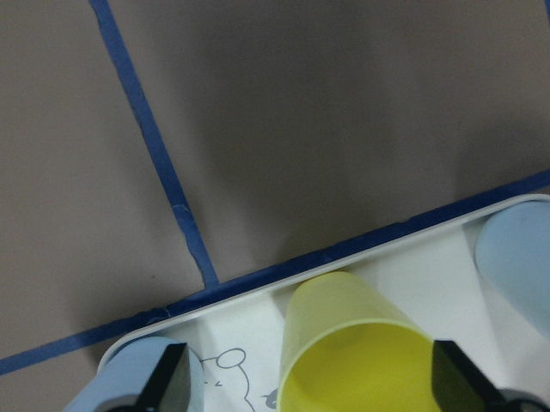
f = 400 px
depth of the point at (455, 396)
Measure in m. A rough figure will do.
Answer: About 0.13 metres
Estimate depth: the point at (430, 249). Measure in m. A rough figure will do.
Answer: About 0.24 metres
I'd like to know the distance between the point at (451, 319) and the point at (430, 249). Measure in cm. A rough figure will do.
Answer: About 5 centimetres
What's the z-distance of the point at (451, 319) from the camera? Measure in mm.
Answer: About 250 millimetres
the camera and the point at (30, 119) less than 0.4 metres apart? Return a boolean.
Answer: True
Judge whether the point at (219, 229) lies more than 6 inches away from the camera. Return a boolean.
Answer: True
